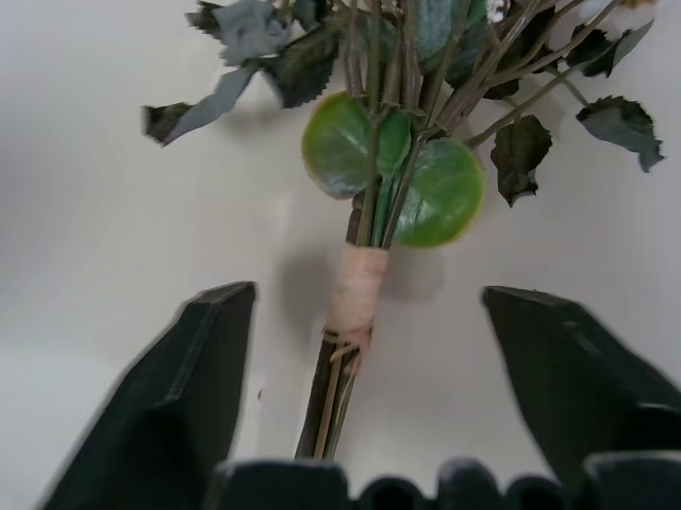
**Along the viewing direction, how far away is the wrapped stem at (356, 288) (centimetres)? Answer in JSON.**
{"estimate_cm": 10.6}

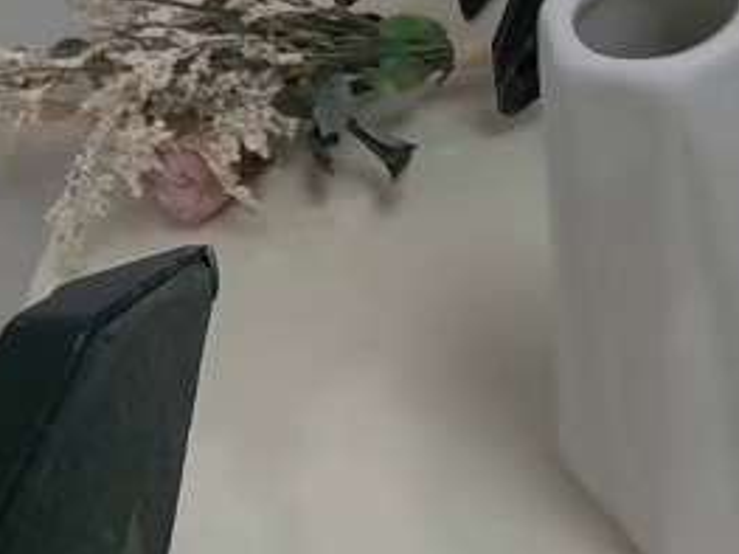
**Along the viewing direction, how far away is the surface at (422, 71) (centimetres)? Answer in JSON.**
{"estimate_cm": 41.9}

